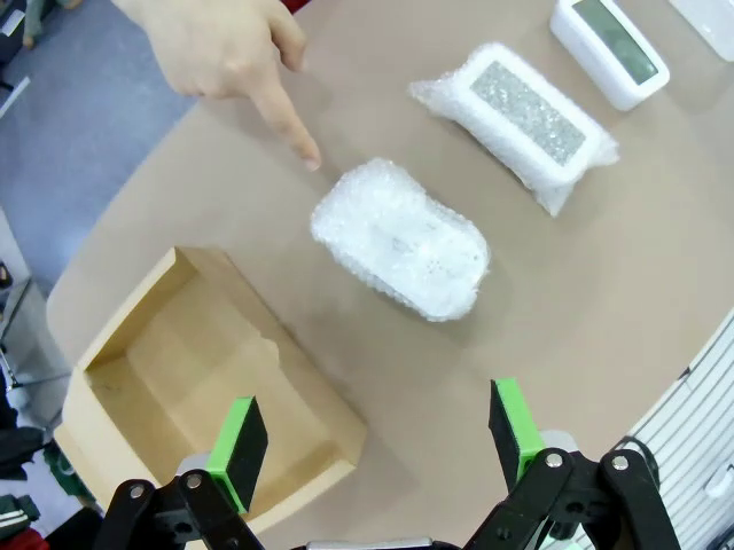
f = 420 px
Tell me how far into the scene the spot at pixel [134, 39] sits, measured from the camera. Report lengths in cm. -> 141.6 cm
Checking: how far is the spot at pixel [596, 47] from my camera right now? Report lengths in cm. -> 32.8 cm
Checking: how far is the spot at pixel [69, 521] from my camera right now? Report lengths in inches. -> 40.8 in
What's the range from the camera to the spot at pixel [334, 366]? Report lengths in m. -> 0.410 m
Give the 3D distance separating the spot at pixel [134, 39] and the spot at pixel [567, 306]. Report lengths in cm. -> 195.9 cm
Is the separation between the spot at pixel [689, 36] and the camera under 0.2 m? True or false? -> false
